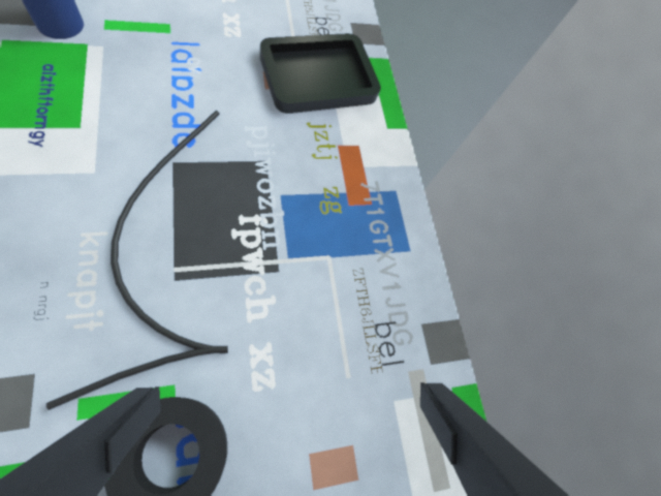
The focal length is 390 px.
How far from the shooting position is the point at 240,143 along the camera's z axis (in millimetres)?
302

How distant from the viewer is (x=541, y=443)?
0.65 metres

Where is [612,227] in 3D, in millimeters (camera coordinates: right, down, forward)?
(367, -26, 504)

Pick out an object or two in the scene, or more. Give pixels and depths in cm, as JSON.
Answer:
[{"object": "cylinder", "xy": [56, 18], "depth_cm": 29.0}, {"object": "tray", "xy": [318, 72], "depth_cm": 34.1}]

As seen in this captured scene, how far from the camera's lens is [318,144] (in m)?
0.32

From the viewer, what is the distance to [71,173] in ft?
0.87

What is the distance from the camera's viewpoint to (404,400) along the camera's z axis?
0.830ft

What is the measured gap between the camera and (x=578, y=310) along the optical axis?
563mm

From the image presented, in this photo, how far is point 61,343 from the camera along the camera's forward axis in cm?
22.7

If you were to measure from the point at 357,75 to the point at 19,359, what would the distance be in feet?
1.06

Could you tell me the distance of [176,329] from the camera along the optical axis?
0.794 ft

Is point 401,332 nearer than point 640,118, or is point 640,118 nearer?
point 401,332

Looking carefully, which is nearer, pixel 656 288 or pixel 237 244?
pixel 237 244

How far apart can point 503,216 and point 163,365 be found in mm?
643

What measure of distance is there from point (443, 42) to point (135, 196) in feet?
4.97

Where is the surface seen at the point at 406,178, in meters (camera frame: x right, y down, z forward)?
(0.063, -0.058, 0.321)

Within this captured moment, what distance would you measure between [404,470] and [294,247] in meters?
0.16

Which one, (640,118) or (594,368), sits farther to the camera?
(594,368)
